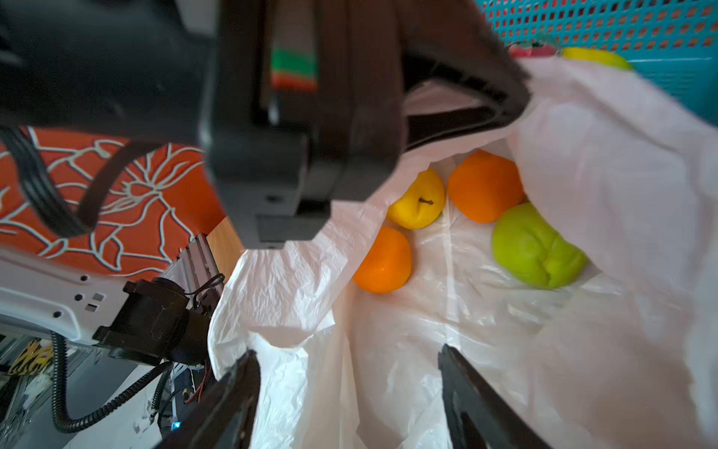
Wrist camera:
Relative to my gripper, is the orange fruit at [382, 273] on the left or the right? Format: JSON
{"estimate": "right"}
How far forward, along the gripper's axis, is the orange fruit at [382, 273] from the tips of the jaws, in millimeters? No need to be exact. Format: JSON
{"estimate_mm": 160}
